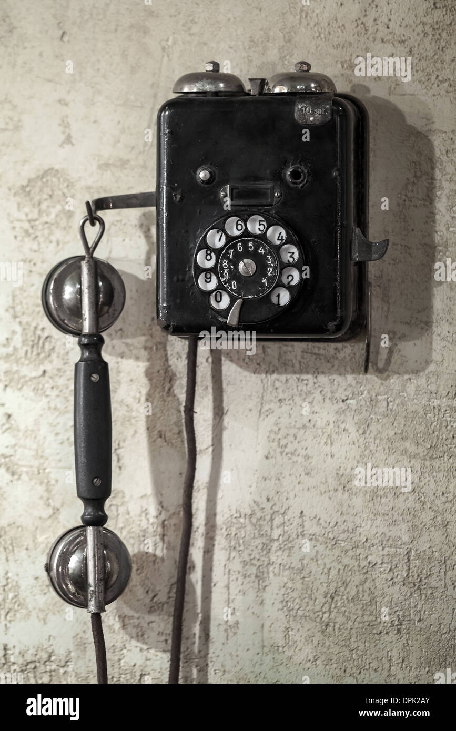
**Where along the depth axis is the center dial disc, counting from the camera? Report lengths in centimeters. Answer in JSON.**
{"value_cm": 68.8}

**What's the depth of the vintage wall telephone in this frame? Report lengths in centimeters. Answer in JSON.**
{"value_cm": 69.1}

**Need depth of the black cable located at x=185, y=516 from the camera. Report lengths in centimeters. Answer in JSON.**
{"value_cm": 76.8}

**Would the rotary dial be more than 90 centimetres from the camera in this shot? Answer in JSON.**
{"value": false}

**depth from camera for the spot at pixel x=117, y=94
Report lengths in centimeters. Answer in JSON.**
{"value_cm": 77.2}

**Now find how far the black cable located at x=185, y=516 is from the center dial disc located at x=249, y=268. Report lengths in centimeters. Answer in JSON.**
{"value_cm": 20.6}

